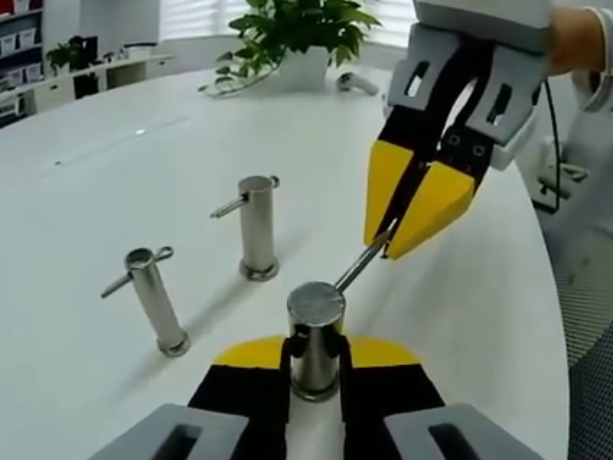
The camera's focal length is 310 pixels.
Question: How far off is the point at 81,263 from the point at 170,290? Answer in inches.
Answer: 3.4

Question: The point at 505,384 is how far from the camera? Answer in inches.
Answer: 5.3

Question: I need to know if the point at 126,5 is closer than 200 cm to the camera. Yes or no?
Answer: no

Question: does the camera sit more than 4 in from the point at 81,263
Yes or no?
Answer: yes

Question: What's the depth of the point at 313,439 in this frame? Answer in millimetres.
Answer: 116

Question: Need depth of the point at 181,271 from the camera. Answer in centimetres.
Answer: 19.7

